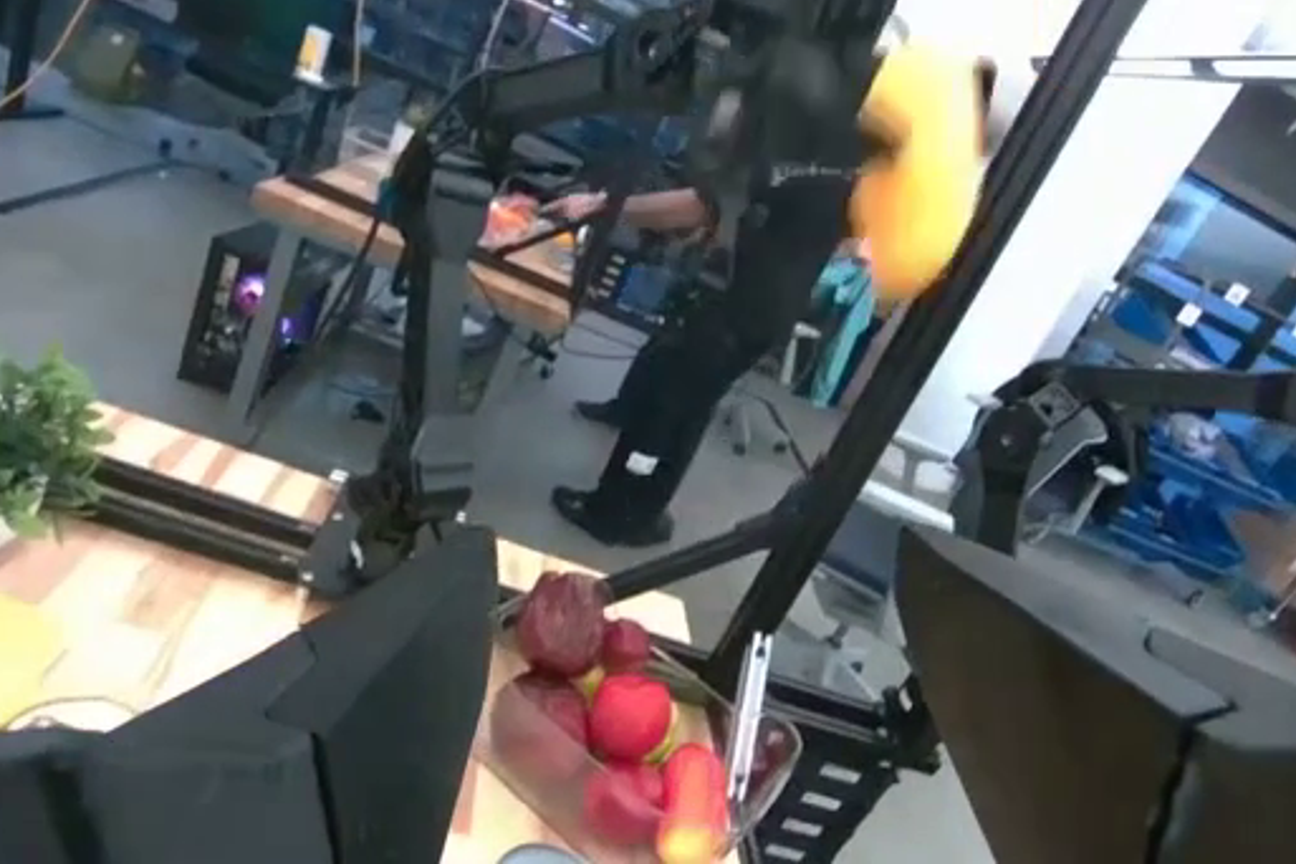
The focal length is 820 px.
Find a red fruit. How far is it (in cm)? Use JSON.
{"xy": [625, 786], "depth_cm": 61.8}
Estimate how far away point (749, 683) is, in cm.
78.3
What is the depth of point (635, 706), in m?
0.63
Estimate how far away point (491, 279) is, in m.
1.96
